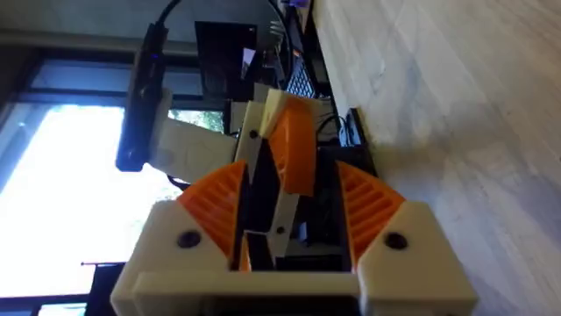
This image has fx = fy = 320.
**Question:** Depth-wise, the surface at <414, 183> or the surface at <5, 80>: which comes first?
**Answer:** The surface at <414, 183>.

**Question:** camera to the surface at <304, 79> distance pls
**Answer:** 83.8 cm.

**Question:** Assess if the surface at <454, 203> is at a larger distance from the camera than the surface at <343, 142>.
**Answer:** No.

